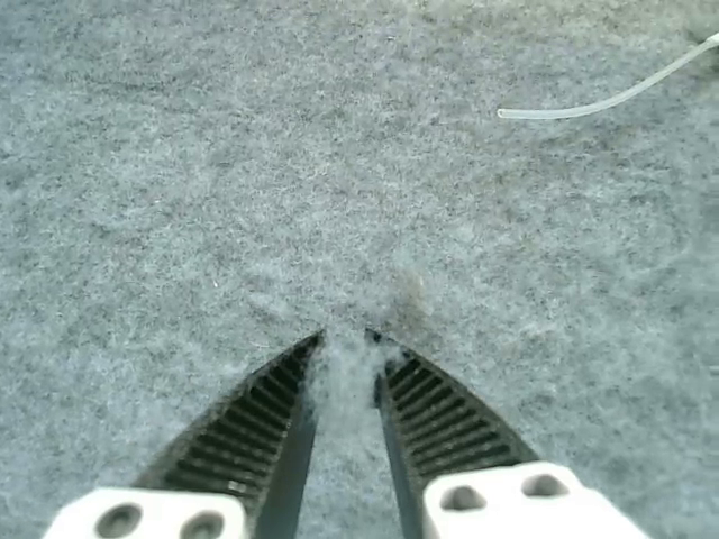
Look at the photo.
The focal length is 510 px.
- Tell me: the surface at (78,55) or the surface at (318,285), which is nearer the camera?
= surface at (318,285)
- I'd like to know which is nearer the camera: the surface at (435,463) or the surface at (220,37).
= surface at (435,463)
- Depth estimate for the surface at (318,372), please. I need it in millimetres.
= 122
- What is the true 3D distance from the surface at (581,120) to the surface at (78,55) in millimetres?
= 202
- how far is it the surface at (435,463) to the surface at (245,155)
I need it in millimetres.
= 137
